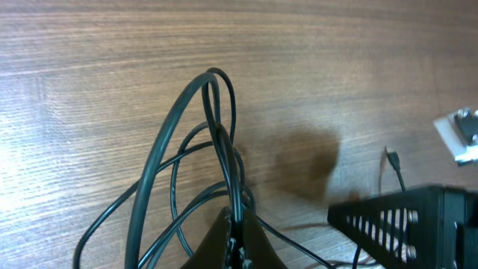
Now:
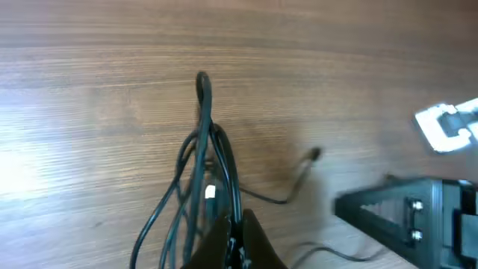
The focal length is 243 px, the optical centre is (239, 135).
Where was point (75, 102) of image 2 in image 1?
out of view
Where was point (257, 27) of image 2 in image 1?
out of view
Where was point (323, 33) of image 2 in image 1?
out of view
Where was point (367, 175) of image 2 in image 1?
[368, 167]
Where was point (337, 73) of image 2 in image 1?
[328, 42]
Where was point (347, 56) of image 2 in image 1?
[340, 19]
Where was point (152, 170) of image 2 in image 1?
[86, 189]
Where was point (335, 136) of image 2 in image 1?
[328, 122]
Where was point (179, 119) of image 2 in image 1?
[120, 116]
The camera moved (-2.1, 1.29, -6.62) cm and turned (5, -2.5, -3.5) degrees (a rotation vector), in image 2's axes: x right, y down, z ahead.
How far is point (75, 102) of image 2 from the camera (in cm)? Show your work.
In image 1: out of view, so can't triangulate
Depth ≈ 23.7 cm
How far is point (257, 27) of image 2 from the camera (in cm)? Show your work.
In image 1: out of view, so can't triangulate
Depth ≈ 31.3 cm
